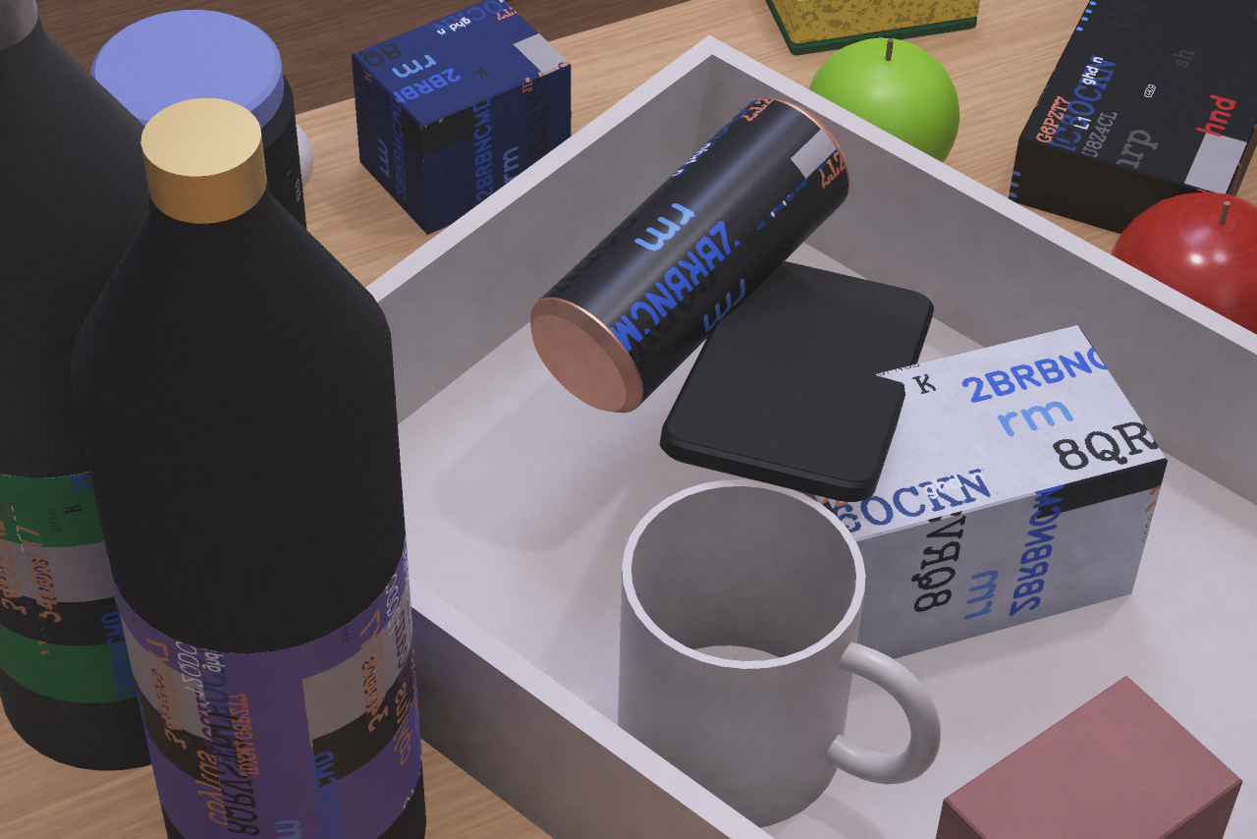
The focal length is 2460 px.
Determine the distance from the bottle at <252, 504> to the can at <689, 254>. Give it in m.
Around 0.279m.
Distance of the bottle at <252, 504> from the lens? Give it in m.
About 0.658m from the camera.
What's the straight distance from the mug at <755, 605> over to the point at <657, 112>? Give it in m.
0.234m or so.
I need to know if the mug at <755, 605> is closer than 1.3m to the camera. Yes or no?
Yes
